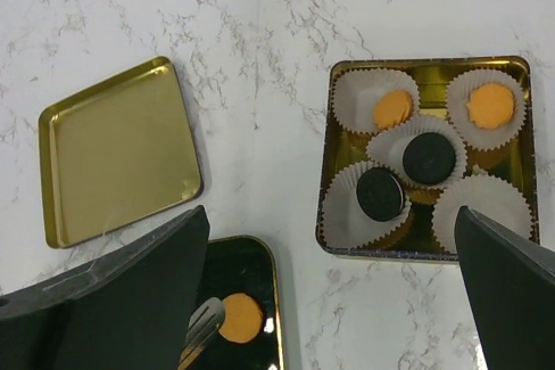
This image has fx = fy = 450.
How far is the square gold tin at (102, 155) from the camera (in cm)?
49.9
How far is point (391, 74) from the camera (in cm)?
40.9
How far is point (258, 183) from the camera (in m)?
0.44
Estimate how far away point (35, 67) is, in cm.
55.3
